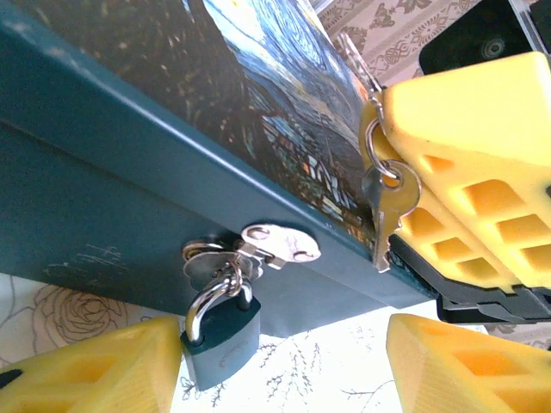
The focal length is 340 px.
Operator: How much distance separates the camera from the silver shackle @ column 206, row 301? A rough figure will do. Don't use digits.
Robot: three inches
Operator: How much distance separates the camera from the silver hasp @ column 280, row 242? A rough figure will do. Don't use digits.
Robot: three inches
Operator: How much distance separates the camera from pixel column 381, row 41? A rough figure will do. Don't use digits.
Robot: twenty-four inches
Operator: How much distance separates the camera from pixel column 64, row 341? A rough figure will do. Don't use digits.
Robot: four inches
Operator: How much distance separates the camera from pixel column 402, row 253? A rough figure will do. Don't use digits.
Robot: four inches
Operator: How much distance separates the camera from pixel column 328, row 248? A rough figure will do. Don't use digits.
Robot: three inches
